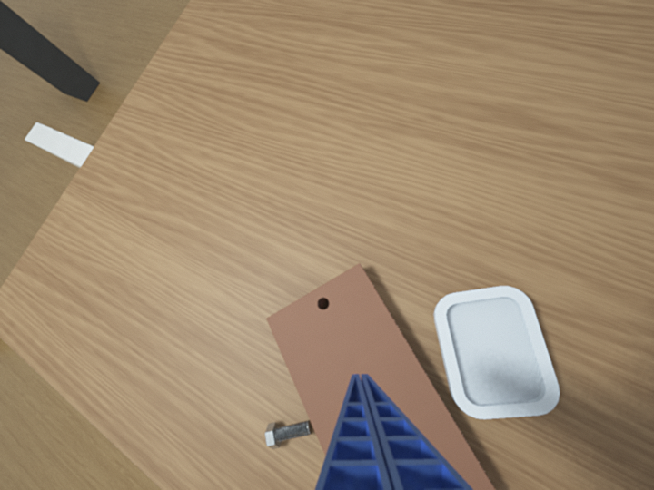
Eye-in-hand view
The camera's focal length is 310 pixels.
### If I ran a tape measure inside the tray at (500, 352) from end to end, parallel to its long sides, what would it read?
82 mm.

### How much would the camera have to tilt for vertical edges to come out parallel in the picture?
68 deg.

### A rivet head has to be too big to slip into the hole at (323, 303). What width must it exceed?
12 mm.

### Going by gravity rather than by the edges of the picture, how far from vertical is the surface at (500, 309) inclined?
90 deg.

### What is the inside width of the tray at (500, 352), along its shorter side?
60 mm.

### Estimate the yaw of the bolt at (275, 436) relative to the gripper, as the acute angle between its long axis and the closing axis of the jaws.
14 deg.

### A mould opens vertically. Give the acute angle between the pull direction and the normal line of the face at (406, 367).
0 deg.

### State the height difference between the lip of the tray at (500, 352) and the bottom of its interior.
9 mm.

